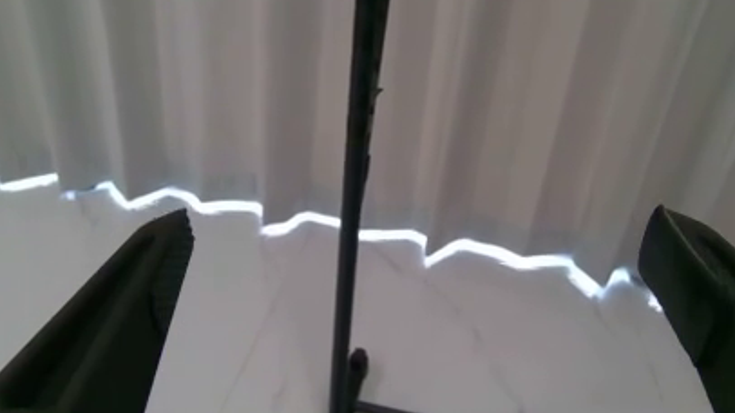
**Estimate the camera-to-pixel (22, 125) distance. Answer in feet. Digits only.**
4.9

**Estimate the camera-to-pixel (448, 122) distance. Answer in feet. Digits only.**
4.3

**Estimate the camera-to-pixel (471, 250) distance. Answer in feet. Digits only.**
4.8

